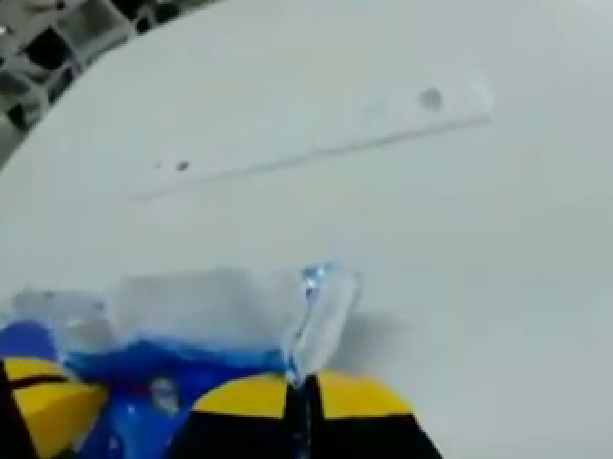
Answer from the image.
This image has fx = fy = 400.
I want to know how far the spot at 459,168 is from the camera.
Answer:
It's 21.6 centimeters away.
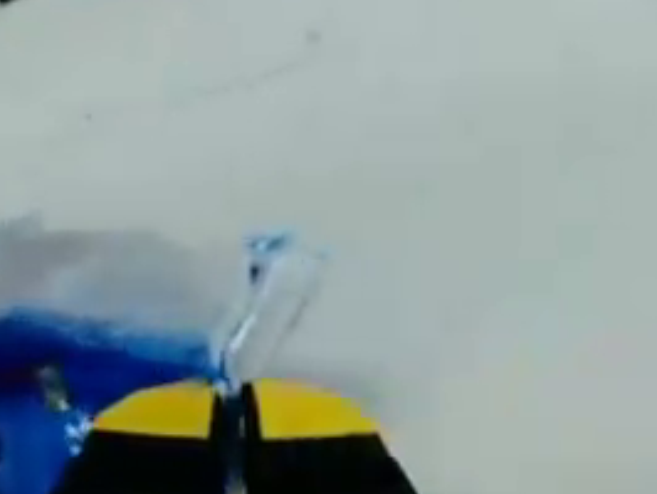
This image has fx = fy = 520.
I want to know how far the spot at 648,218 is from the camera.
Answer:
It's 21.1 centimeters away.
